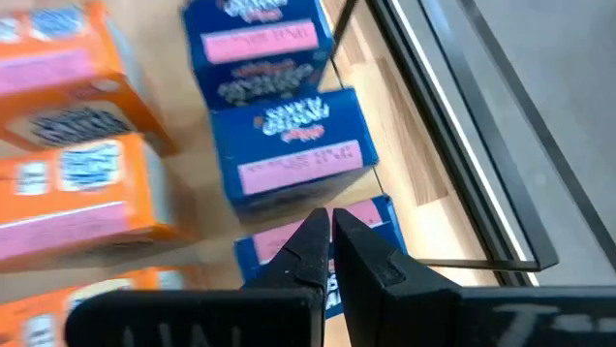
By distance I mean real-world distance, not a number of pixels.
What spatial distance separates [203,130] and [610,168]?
1906mm

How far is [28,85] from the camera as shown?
133 mm

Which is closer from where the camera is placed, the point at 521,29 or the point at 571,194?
the point at 571,194

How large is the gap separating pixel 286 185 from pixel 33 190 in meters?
0.097

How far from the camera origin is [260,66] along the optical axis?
0.525 feet

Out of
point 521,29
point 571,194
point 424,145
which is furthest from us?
point 521,29

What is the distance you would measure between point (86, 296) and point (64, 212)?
32mm

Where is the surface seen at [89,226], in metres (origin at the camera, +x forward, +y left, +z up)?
(0.120, 0.084, -0.020)

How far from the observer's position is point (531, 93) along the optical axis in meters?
1.505

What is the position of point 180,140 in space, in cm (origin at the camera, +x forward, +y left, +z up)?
(25.8, 10.5, 2.8)

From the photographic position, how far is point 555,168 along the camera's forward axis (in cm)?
140.5

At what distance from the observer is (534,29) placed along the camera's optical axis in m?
1.623

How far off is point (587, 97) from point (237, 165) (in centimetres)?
203.2

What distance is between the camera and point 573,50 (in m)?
1.619

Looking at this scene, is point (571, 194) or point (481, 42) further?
point (481, 42)

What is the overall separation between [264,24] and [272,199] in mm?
86

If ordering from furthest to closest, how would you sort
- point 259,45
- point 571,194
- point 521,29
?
point 521,29 → point 571,194 → point 259,45

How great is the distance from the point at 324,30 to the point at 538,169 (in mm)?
1597

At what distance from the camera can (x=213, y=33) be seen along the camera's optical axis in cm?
14.9

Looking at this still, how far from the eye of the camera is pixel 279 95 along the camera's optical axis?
0.196 m

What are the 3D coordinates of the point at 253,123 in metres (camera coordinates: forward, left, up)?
(0.141, 0.024, 0.022)

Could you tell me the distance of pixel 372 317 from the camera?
2.53 inches
